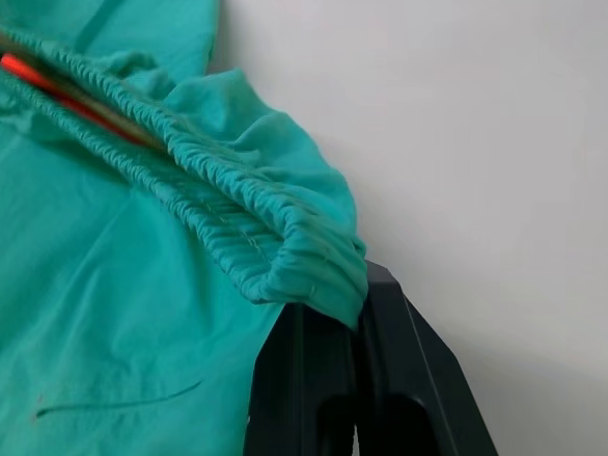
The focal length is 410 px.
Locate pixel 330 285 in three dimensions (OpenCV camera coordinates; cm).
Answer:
(0.4, 0.9, 6.7)

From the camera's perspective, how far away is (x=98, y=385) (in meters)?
0.122

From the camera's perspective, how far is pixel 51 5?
0.738 feet

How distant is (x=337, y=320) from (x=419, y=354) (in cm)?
1.4

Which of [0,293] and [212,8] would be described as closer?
[0,293]

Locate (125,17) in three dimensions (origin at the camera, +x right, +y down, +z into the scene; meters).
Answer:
(-0.097, -0.115, 0.219)

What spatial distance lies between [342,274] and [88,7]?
23.8cm

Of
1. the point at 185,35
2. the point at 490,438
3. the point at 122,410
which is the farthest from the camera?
the point at 185,35

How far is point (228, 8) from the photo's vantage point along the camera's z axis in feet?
0.850

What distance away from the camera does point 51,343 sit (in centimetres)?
13.2

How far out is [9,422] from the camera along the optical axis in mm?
125

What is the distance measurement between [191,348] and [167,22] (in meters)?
0.177

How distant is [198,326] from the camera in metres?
0.122

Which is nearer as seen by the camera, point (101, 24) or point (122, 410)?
point (122, 410)

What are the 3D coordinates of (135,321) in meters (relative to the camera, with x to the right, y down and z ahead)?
(-0.054, 0.030, 0.130)

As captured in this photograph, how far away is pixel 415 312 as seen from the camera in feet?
0.221

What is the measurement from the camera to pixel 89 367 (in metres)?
0.125

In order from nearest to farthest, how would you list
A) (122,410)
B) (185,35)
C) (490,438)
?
(490,438) < (122,410) < (185,35)

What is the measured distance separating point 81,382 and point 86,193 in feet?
0.227

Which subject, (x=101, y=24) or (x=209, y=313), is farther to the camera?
(x=101, y=24)

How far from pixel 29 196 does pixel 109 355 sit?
0.074m

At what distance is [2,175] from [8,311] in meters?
0.055

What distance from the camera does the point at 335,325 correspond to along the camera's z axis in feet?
0.215
